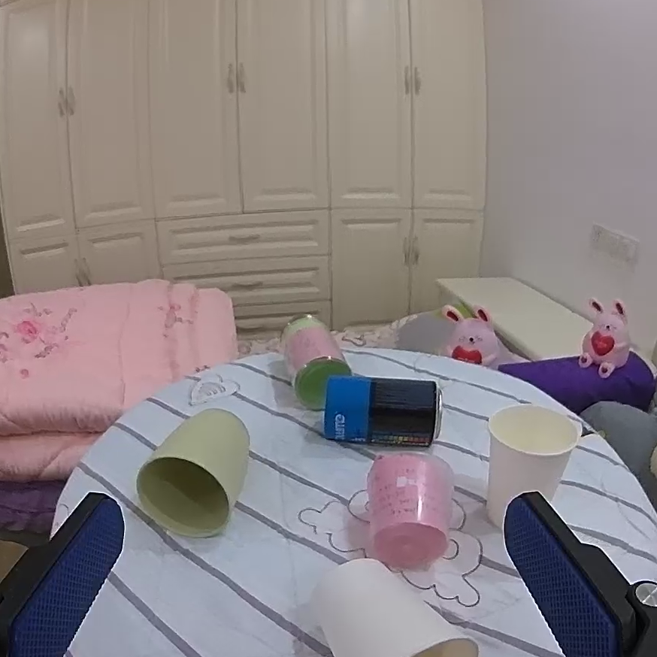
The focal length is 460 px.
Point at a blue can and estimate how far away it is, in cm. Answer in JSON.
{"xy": [364, 409], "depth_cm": 42.7}
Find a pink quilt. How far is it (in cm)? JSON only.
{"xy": [13, 395], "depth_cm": 82.5}
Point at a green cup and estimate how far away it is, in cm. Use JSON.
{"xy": [189, 484], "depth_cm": 38.3}
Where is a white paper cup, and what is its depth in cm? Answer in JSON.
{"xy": [398, 653], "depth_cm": 18.2}
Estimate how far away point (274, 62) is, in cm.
171.3
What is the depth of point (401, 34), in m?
1.706
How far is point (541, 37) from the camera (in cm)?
133.3
